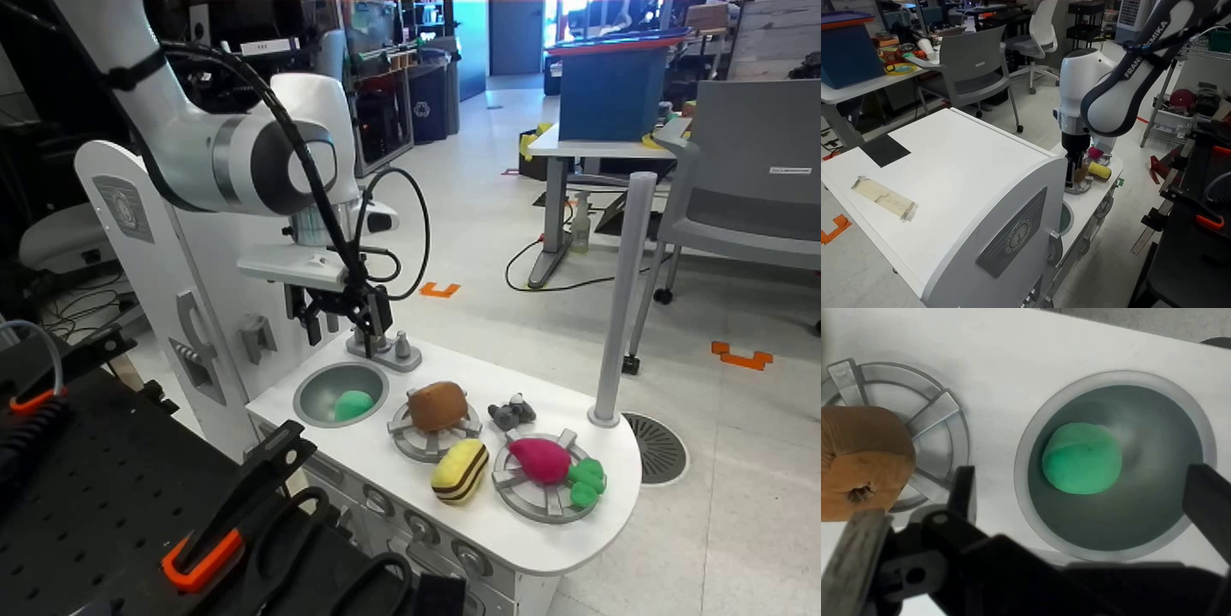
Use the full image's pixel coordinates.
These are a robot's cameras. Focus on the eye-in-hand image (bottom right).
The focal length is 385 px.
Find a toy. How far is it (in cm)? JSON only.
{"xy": [1083, 458], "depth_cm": 30.4}
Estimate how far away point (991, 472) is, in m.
0.314
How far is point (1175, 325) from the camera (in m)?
0.749
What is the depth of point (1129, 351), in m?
0.292
